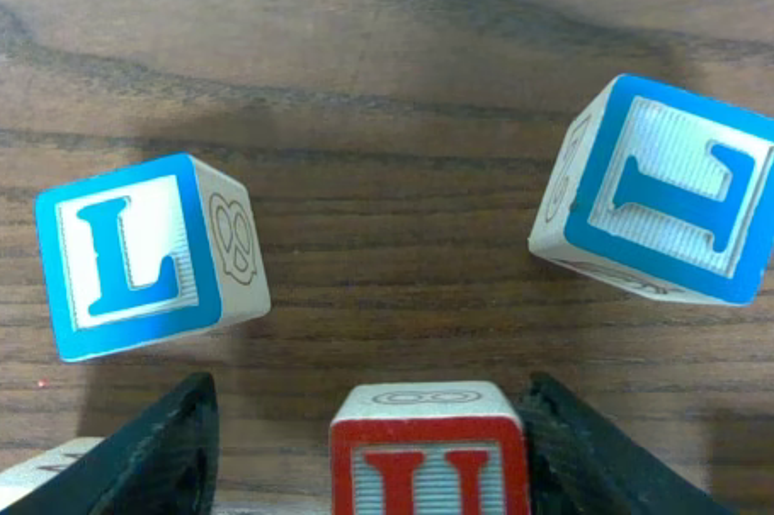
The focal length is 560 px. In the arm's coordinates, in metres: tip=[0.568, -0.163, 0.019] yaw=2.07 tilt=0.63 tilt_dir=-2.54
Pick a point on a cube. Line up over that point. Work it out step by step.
Cube: at (424, 437)
Where the gripper would land: (357, 404)
Gap right in the picture ≈ 0.011 m
Gap up in the picture ≈ -0.003 m
Picture right, in the arm's axes = (cos(yaw), sin(yaw)) = (cos(2.07), sin(2.07)) = (-0.479, 0.878)
Picture up, in the arm's axes = (-sin(yaw), cos(yaw)) = (-0.878, -0.479)
Move = gap right × picture right + gap up × picture up = 0.011 × (-0.479, 0.878) + (-0.003) × (-0.878, -0.479) = (-0.003, 0.011) m
New position = tip + move = (0.568, -0.163) + (-0.003, 0.011) = (0.565, -0.152) m
Length of the move = √((-0.003)² + 0.011²) = 0.011 m
Lined up already (within 0.02 m)? 0.011 < 0.02, so yes
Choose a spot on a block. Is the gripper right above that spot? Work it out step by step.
Block: at (152, 265)
Where the gripper would land: (357, 404)
Gap right in the picture ≈ -0.034 m
Gap up in the picture ≈ 0.023 m
Picture right, in the arm's axes = (cos(yaw), sin(yaw)) = (cos(2.07), sin(2.07)) = (-0.479, 0.878)
Picture up, in the arm's axes = (-sin(yaw), cos(yaw)) = (-0.878, -0.479)
Move = gap right × picture right + gap up × picture up = -0.034 × (-0.479, 0.878) + 0.023 × (-0.878, -0.479) = (-0.004, -0.041) m
New position = tip + move = (0.568, -0.163) + (-0.004, -0.041) = (0.564, -0.204) m
Length of the move = √((-0.004)² + (-0.041)²) = 0.041 m
Lined up (within 0.02 m)? 0.041 ≥ 0.02, so no
